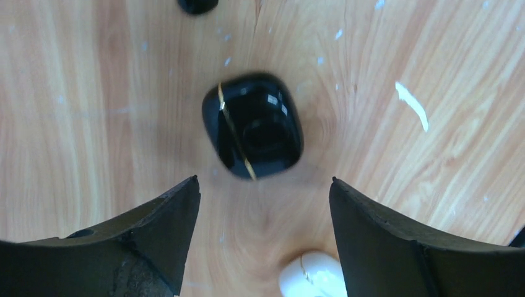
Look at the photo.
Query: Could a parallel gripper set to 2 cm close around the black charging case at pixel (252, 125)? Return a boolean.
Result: false
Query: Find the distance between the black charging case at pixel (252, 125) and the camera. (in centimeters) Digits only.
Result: 12.2
